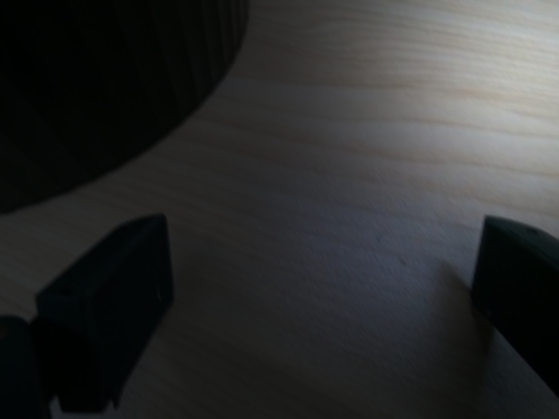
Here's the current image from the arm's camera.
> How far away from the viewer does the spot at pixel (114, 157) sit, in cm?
11.6 centimeters
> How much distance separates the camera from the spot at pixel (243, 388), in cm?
9.0 centimeters
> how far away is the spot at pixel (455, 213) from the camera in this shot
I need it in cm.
11.1 centimeters
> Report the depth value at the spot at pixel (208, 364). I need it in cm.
9.2 centimeters
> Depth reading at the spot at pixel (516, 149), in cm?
12.2 centimeters
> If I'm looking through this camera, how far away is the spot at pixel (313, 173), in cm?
11.8 centimeters
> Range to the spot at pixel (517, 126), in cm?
12.6 centimeters
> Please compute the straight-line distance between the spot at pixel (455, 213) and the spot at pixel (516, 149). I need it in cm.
3.5 centimeters
